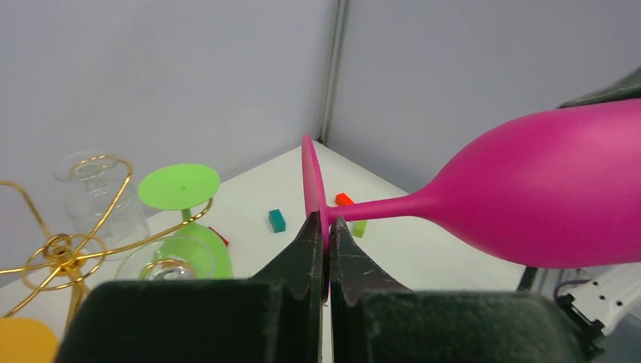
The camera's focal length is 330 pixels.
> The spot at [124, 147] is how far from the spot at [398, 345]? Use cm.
Around 72.6 cm, point to point.
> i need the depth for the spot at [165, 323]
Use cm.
3.1 cm from the camera.
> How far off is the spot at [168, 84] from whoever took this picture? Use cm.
Somewhere near 63.9 cm.
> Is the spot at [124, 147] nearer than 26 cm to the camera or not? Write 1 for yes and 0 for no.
0
